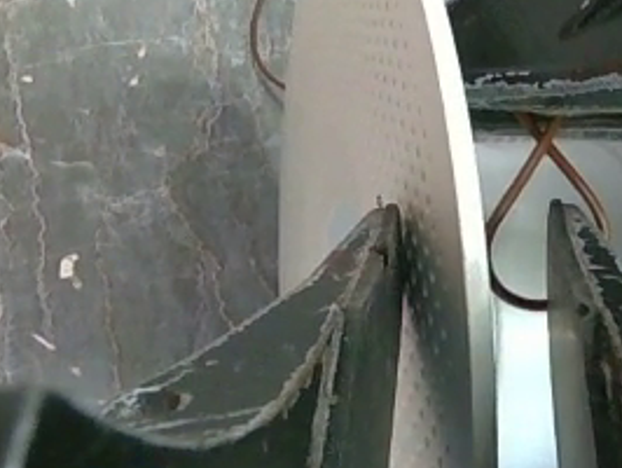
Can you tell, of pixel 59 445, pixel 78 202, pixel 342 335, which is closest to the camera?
pixel 59 445

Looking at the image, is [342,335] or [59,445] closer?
[59,445]

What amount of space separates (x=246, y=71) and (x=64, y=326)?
101mm

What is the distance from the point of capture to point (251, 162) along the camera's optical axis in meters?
0.323

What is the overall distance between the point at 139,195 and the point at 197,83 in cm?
4.3

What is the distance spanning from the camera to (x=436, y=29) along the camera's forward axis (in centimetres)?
12.6

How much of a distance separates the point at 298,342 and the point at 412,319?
0.041 meters

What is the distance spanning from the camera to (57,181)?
31.4cm

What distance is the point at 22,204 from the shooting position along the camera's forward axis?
31.1 cm

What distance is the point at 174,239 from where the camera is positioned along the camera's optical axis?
0.316m

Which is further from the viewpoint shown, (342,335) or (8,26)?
(8,26)

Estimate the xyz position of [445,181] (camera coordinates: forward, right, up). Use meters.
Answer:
(0.122, 0.018, 0.007)

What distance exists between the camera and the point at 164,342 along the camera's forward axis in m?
0.311

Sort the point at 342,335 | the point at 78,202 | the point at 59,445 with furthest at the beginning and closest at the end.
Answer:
1. the point at 78,202
2. the point at 342,335
3. the point at 59,445

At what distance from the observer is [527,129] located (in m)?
0.148

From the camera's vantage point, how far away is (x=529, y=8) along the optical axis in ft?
0.464

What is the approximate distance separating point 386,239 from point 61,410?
0.312 ft

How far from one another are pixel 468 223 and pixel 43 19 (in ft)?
0.790

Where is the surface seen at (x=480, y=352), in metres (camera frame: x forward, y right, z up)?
(0.113, 0.021, -0.014)

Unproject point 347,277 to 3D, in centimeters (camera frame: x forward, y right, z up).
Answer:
(11.5, 0.5, -0.5)

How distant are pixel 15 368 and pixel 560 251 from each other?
0.221 metres

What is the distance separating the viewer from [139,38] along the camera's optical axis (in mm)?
324
